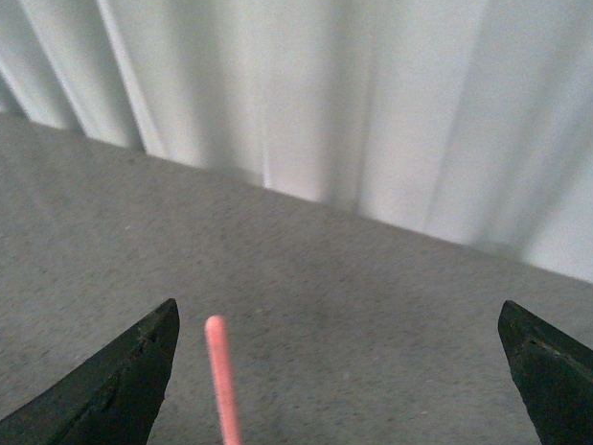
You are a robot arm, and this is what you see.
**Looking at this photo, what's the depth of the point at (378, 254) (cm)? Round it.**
45 centimetres, roughly.

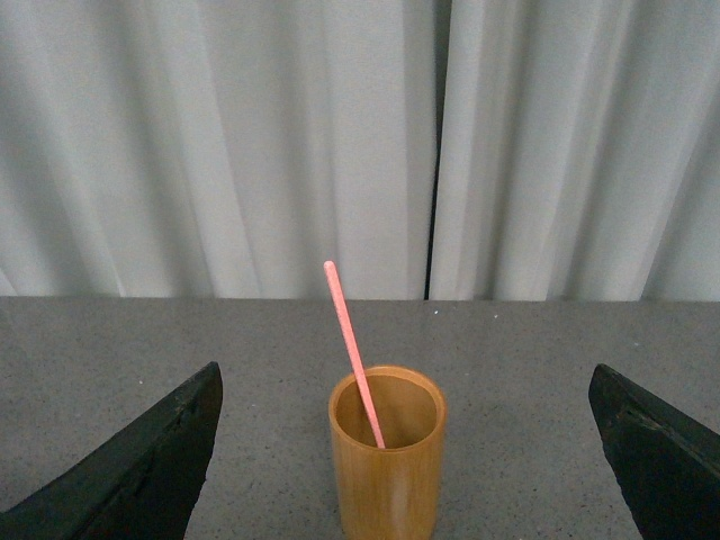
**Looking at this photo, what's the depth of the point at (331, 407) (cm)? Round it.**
31 centimetres, roughly.

